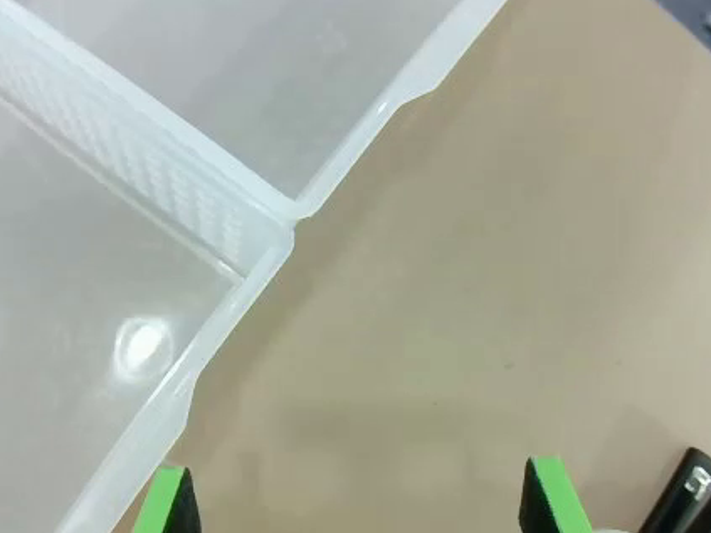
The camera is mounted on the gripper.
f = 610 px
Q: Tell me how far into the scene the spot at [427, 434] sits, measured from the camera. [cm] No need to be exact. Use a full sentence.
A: By my estimate, the spot at [427, 434] is 26cm from the camera.
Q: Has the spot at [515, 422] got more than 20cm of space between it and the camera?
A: Yes
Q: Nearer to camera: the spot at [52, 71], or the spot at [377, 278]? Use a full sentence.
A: Between the spot at [52, 71] and the spot at [377, 278], the one that comes first in depth is the spot at [52, 71].
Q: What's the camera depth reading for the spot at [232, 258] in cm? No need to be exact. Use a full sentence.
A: Relative to the camera, the spot at [232, 258] sits at a depth of 25cm.
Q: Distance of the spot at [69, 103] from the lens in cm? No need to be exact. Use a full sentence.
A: The z-distance from the camera to the spot at [69, 103] is 22cm.
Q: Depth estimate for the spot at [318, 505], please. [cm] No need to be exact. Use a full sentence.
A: By my estimate, the spot at [318, 505] is 25cm from the camera.
